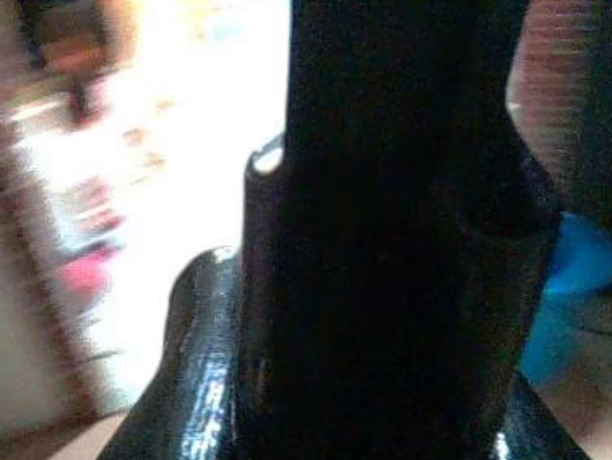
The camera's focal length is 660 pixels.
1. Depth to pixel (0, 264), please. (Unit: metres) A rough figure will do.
The depth is 0.96 meters.
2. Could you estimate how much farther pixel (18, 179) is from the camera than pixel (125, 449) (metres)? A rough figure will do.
0.85 meters.
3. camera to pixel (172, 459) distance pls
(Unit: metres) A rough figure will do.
Approximately 0.06 meters.
